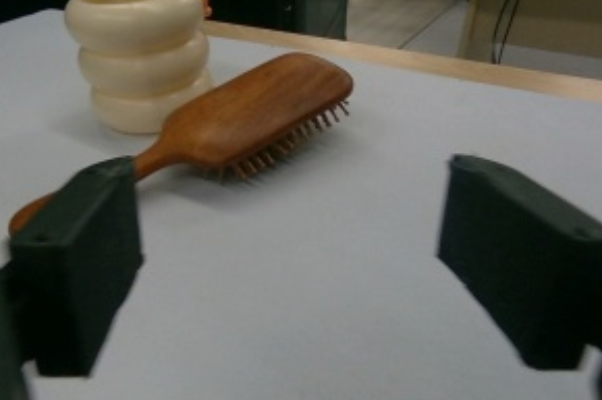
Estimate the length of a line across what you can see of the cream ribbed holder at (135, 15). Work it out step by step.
Actual size ≈ 9.6 cm
Edges: (79, 61), (207, 48)
Size in pixels = sqrt((207 - 79)^2 + (61 - 48)^2) = 129 px
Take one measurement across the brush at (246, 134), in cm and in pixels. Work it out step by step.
Actual size ≈ 6.6 cm
Edges: (222, 86), (264, 169)
Size in pixels = sqrt((264 - 222)^2 + (169 - 86)^2) = 93 px
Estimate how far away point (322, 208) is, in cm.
27.8
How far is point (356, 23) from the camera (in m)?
2.79
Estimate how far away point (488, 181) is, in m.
0.09
